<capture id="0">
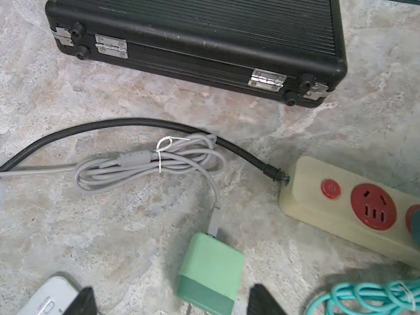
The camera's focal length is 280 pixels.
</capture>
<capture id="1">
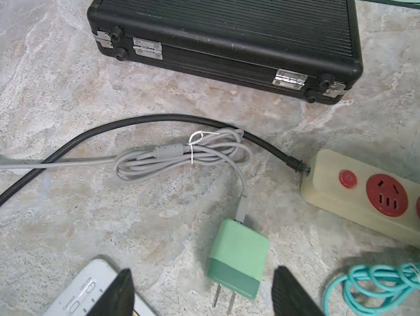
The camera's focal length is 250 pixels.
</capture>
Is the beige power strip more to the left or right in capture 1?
right
